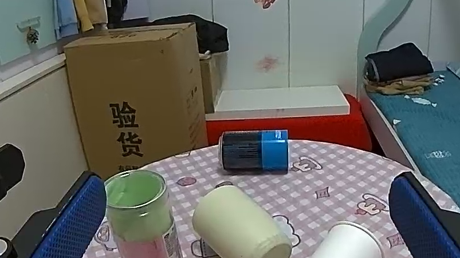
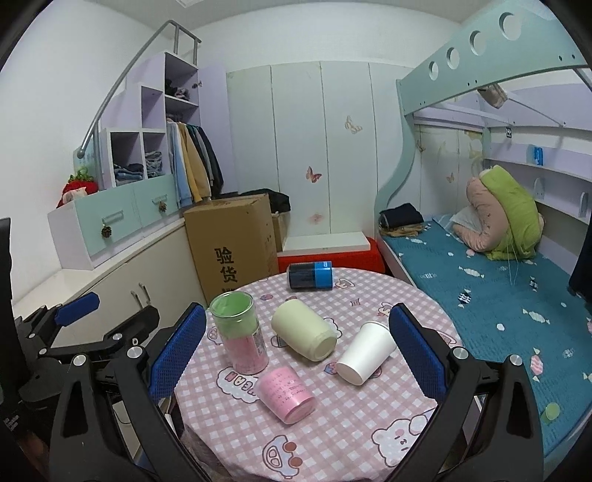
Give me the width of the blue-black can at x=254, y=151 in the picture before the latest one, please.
6.9 cm
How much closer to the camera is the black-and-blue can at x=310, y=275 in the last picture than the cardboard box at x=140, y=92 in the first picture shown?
65.2 cm
